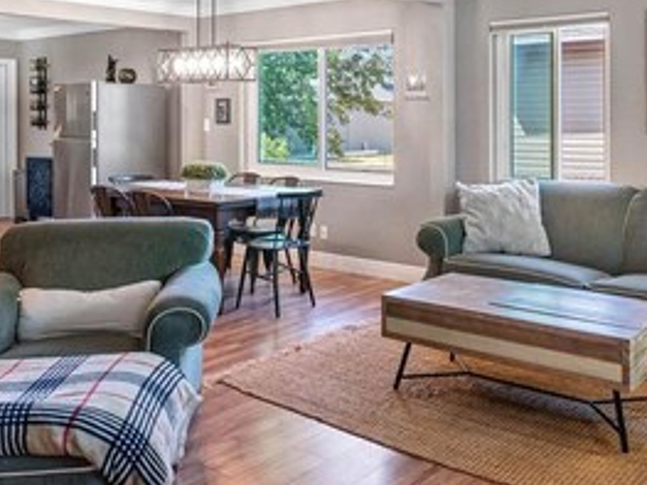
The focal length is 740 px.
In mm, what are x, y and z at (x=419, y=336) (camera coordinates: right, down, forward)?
(438, 404, 3342)

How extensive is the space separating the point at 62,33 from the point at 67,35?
7 cm

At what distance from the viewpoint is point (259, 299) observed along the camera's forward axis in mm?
5572

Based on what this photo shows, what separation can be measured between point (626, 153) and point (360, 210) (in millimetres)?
2378

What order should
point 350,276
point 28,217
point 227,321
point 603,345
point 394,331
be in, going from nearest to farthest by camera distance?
point 603,345, point 394,331, point 227,321, point 350,276, point 28,217

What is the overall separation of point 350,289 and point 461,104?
1668 millimetres

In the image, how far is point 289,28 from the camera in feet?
21.9

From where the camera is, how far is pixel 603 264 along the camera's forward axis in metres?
4.36

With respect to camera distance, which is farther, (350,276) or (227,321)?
(350,276)

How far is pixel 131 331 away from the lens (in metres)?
3.19

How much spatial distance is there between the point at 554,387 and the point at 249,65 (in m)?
3.58

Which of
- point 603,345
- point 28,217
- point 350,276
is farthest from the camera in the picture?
point 28,217

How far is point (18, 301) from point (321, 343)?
1.71 m

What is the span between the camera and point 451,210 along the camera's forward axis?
5.62m

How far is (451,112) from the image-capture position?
18.5 feet

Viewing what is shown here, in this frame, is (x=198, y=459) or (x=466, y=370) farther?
(x=466, y=370)

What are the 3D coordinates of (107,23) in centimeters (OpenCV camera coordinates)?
(-198, -205, 693)

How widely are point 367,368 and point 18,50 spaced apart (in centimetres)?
781

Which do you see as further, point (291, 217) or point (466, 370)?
point (291, 217)

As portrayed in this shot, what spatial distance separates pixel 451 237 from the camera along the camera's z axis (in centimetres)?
460

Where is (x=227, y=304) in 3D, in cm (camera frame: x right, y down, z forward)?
(-64, 40, 543)

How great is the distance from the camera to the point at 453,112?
5.65m

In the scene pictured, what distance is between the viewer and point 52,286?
3.37m
